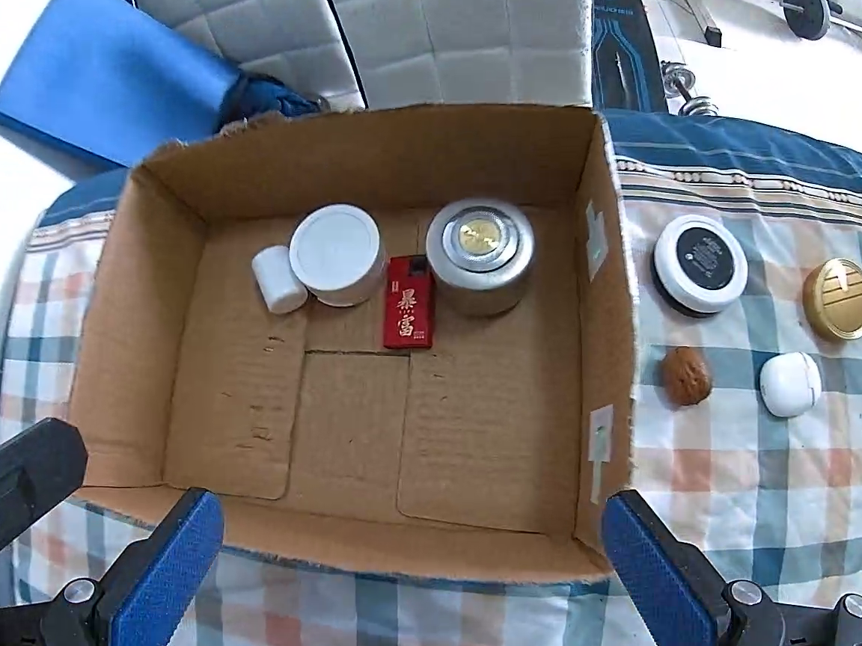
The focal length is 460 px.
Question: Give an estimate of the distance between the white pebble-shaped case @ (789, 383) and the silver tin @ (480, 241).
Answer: 24.2 cm

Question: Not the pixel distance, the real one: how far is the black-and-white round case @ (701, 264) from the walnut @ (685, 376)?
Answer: 8.1 cm

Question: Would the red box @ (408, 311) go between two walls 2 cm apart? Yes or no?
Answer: No

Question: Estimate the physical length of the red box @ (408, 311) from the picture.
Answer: 6.8 cm

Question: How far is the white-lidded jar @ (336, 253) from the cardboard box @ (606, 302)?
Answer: 17.8 cm

